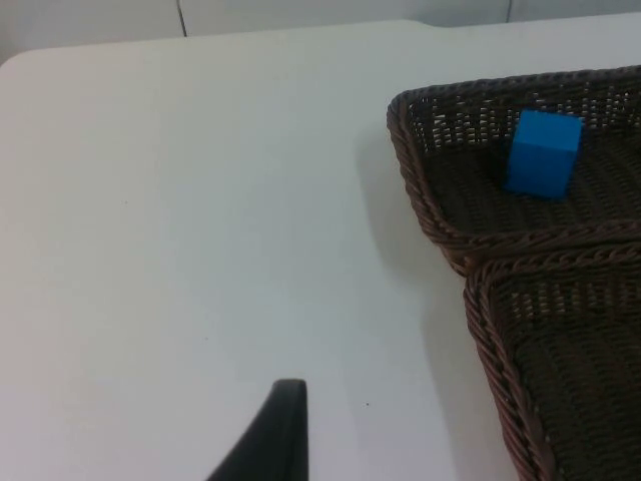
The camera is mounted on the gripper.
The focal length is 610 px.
* **foreground pick, the spot at pixel [453, 124] vs the spot at pixel [307, 395]:** The spot at pixel [307, 395].
* **foreground pick, the blue cube at [542, 153] vs the spot at pixel [308, 184]:** The blue cube at [542, 153].
* **foreground pick, the spot at pixel [395, 260] vs the spot at pixel [568, 68]:** The spot at pixel [395, 260].
* **foreground pick, the spot at pixel [268, 217] vs the spot at pixel [75, 121]:** The spot at pixel [268, 217].
* **3D dist the spot at pixel [75, 121] to the blue cube at [542, 153]:** 0.46 metres.
* **distance between the spot at pixel [308, 184] and the spot at pixel [268, 217]:** 0.05 metres.
* **estimated 3D distance, the spot at pixel [568, 68] to the spot at pixel [307, 395]:** 0.48 metres.
